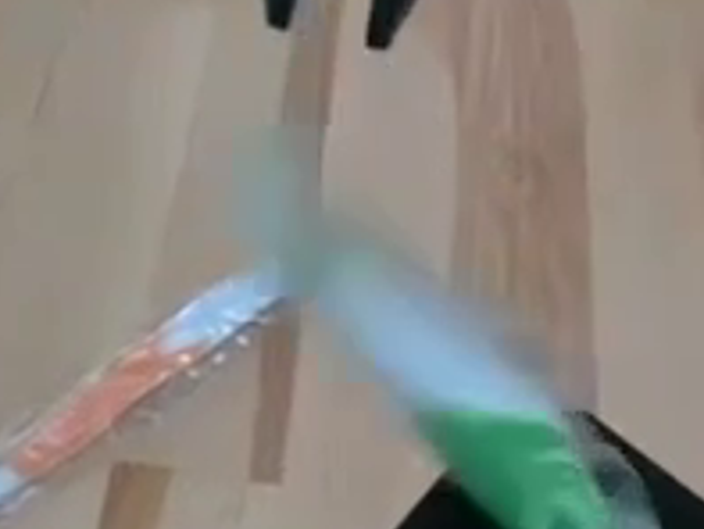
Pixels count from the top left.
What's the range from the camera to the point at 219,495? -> Approx. 0.306 m
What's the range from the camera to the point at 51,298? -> Approx. 0.331 m
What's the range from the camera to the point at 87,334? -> Approx. 0.326 m
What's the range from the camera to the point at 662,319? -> Approx. 0.367 m
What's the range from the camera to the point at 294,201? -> Approx. 0.366 m
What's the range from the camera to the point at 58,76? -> Approx. 0.379 m
